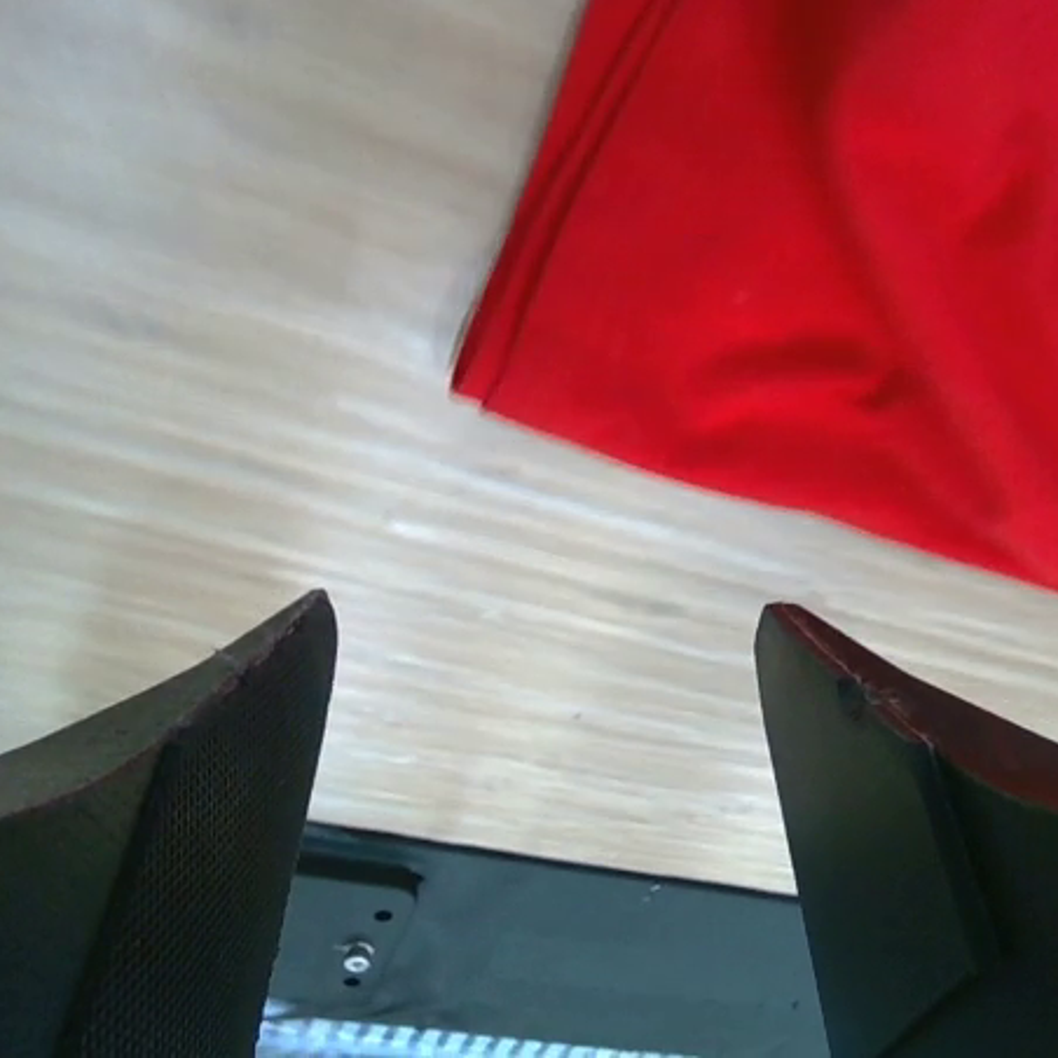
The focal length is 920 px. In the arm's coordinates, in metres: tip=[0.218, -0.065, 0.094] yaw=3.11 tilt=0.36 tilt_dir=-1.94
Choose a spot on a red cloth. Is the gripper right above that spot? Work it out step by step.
Red cloth: pixel (916, 239)
Going straight down, the gripper lands at: (512, 402)
Offset right in the image ≈ 0.092 m
Offset up in the image ≈ 0.038 m
Image right, in the arm's axes = (cos(yaw), sin(yaw)) = (cos(3.11), sin(3.11)) = (-1.000, 0.032)
Image up, in the arm's axes = (-sin(yaw), cos(yaw)) = (-0.032, -1.000)
Move = offset right × image right + offset up × image up = 0.092 × (-1.000, 0.032) + 0.038 × (-0.032, -1.000) = (-0.093, -0.035) m
Target = tip + move = (0.218, -0.065) + (-0.093, -0.035) = (0.125, -0.100) m
Length of the move = √((-0.093)² + (-0.035)²) = 0.099 m
Lined up (within 0.02 m)? 0.099 ≥ 0.02, so no
